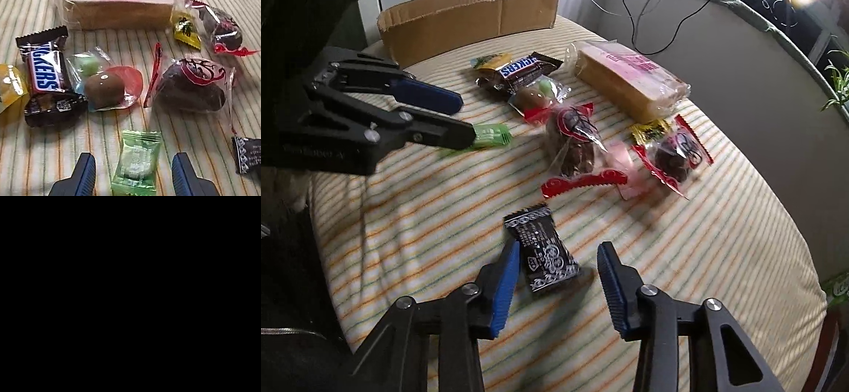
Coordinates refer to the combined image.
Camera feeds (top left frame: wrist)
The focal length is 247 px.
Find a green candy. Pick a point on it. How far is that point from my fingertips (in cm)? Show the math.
Where the fingertips would meet: at (133, 160), depth ≈ 13.1 cm
Green candy: at (137, 169), depth ≈ 13.9 cm
Forward = object depth - fingertip depth = 13.9 - 13.1 = 0.8 cm
Right of the fingertips ≈ 0.2 cm
Down from the fingertips ≈ 0.7 cm
Straight-line distance = √(forward² + right² + down²) = √(0.8² + 0.2² + 0.7²) = 1.1 cm
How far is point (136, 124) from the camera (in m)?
0.16
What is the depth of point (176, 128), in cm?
16.7
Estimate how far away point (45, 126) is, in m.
0.15
